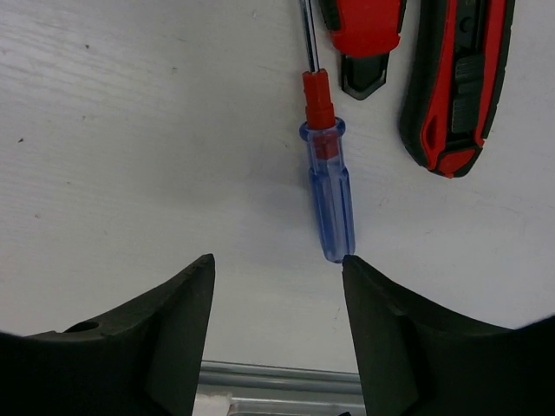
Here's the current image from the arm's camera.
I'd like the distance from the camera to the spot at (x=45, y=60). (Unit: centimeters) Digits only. 13.5
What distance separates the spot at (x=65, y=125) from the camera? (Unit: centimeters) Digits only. 15.0
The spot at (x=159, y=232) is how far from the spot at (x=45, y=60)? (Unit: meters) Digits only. 0.093
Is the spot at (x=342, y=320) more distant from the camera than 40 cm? no
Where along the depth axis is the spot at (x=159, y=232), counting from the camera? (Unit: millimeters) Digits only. 186
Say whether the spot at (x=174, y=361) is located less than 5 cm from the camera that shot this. no
